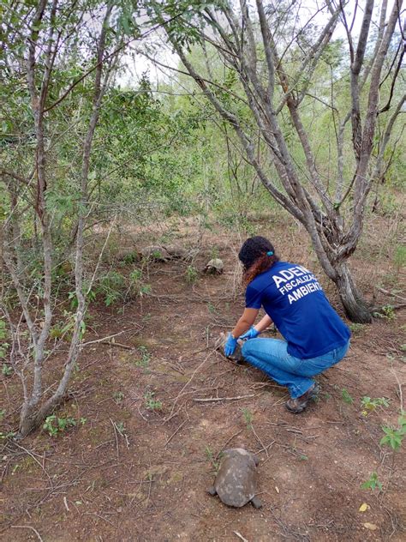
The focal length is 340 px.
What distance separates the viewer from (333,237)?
324cm

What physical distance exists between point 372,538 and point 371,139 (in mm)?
2688

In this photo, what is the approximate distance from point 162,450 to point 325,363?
1093mm

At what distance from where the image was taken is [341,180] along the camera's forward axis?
3.65m

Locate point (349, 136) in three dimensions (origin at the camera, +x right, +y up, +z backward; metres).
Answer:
(2.53, 2.32, -5.94)

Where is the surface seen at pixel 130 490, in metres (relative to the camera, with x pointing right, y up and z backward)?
(-0.36, -1.09, -1.71)

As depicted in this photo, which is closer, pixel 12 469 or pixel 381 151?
pixel 12 469

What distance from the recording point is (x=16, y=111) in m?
1.91

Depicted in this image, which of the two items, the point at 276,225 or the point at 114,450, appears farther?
the point at 276,225

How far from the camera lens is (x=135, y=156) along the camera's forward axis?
298cm

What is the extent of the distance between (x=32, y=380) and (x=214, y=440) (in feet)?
4.49

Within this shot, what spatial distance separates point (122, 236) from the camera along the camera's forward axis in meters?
4.04

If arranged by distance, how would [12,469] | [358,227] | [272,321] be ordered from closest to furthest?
[12,469], [272,321], [358,227]

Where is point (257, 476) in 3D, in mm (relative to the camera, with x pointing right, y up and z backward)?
(279, -1051, -1757)

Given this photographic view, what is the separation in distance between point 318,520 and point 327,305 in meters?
1.14

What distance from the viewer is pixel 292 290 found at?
2117 mm

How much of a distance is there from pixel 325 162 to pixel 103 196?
13.5ft

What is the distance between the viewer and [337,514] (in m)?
1.58

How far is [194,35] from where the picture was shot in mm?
1689

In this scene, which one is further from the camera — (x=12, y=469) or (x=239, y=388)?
(x=239, y=388)

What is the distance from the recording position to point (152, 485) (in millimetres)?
1732

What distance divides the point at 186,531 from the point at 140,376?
1111 millimetres

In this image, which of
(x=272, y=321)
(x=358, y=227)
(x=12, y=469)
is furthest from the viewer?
(x=358, y=227)
